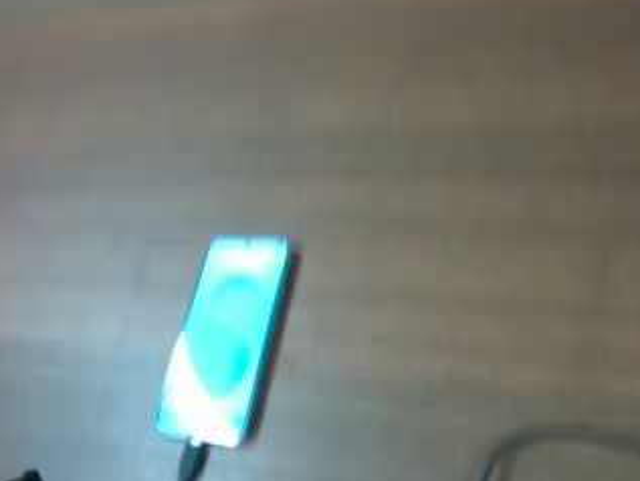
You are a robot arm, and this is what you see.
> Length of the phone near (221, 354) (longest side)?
0.150 m.
